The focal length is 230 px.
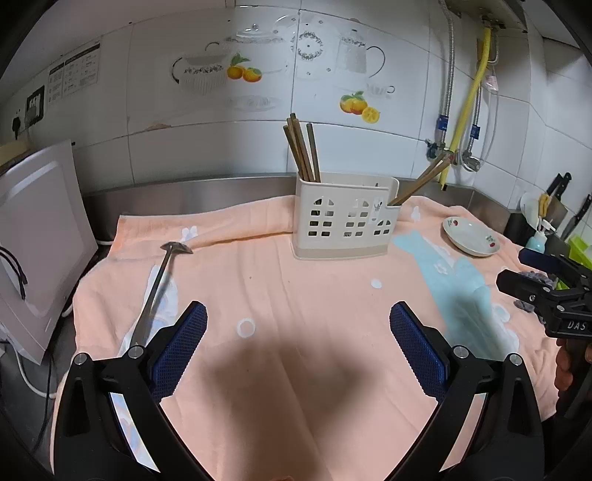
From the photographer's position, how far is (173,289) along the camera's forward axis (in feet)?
1.005

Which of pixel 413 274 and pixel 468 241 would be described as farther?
pixel 468 241

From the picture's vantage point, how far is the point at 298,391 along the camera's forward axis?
0.664 feet

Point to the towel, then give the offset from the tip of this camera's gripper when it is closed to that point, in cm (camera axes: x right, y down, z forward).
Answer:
(296, 289), offset (-0.3, 4.0, 20.5)

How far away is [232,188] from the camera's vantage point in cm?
41.4

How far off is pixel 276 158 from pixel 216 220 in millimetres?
170

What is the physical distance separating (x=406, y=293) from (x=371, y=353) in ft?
0.457

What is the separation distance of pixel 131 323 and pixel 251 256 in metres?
0.230

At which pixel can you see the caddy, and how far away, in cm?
(343,218), 36.6 cm

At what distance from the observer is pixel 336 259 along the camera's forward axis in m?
0.406

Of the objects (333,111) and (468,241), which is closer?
(333,111)

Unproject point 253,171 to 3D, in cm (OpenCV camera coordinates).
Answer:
(-8.9, -13.4, 43.6)

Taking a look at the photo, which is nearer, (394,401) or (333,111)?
(394,401)

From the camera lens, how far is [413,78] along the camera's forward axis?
384 millimetres

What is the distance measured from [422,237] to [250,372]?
48.7 centimetres

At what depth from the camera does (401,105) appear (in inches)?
16.51

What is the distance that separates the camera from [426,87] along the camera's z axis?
39.8cm

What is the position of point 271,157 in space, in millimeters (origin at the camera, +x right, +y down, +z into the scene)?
(-53, -161, 430)

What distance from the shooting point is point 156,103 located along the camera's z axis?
30.6cm
